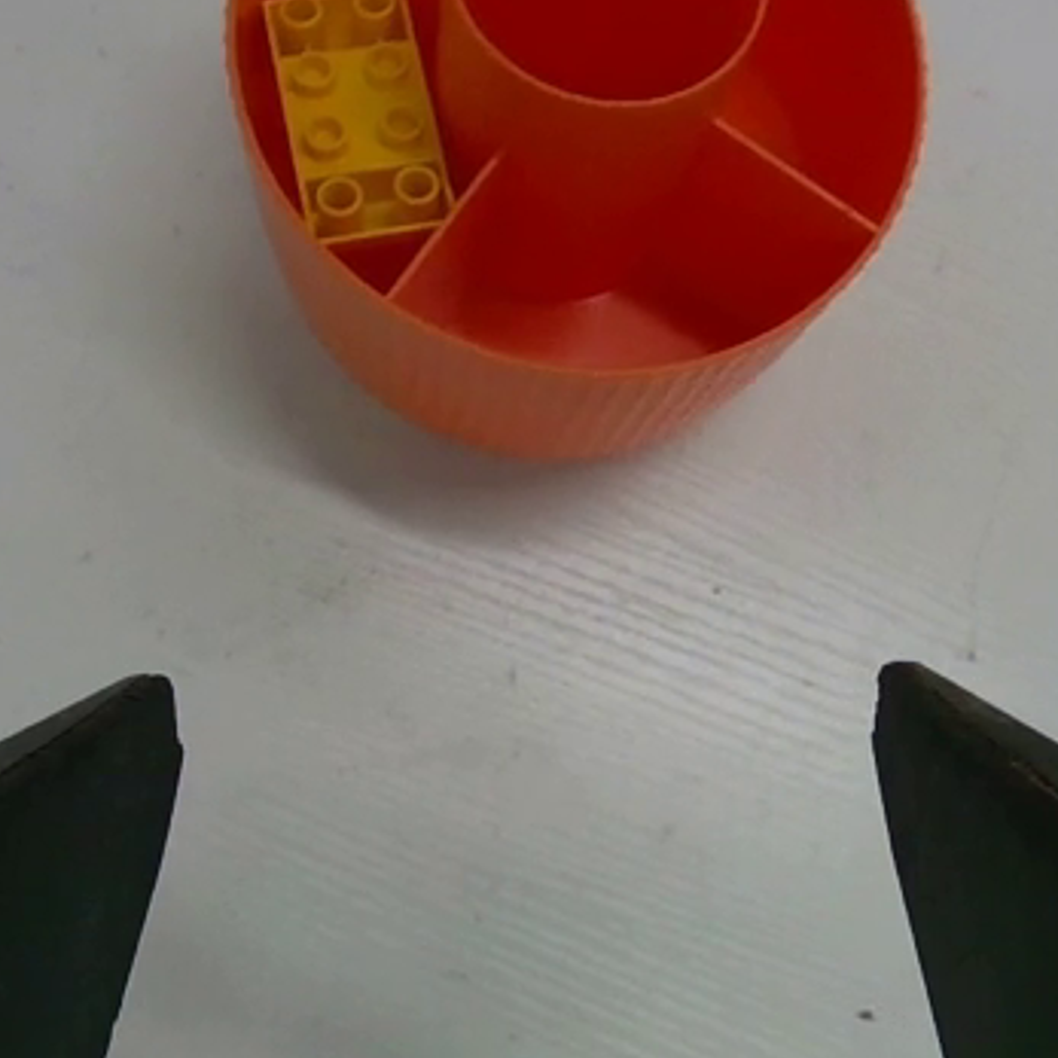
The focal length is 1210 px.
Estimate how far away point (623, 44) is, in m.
0.27
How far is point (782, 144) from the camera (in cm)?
30.1
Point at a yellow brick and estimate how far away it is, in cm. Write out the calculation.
Position in the image: (355, 89)
Endpoints: (289, 126), (426, 98)
Size in pixels = √((426 - 289)² + (126 - 98)²) = 140 px
True size ≈ 3.0 cm
Distance from the camera = focal length × true size / size in pixels = 1210 × 3.0 / 140 = 25.9 cm
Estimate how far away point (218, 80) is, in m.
0.34
